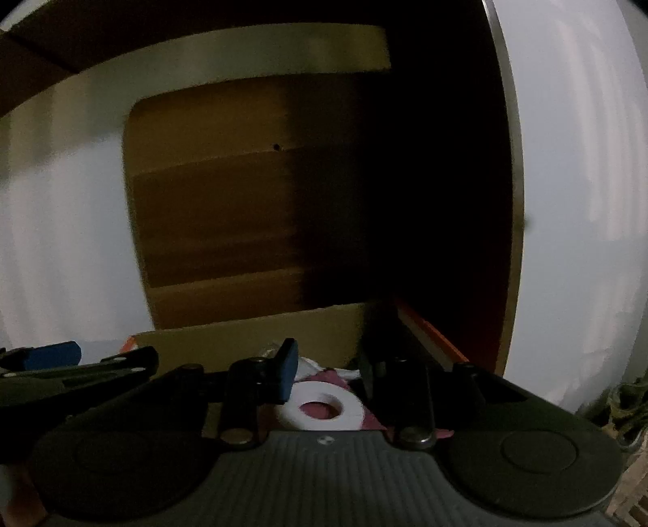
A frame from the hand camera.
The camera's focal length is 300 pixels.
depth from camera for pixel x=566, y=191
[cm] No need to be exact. 36 centimetres
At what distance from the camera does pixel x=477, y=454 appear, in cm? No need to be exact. 4 centimetres
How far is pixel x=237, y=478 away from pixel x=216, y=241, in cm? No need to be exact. 30 centimetres
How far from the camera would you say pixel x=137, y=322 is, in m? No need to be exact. 0.32 metres
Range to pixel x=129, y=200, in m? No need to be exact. 0.29 metres
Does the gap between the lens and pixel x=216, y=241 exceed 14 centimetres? yes
